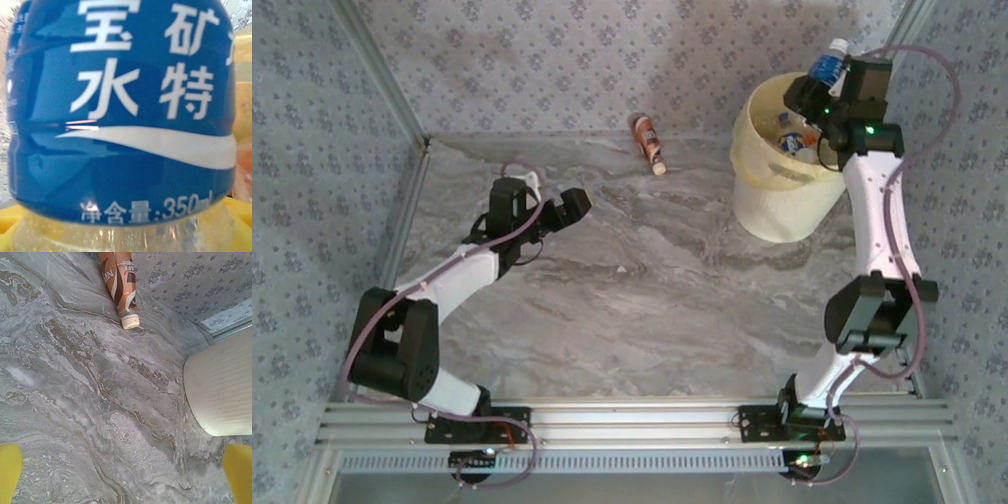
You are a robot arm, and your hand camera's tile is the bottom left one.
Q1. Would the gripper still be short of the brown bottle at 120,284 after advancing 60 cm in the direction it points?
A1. No

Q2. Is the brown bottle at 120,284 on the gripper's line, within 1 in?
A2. No

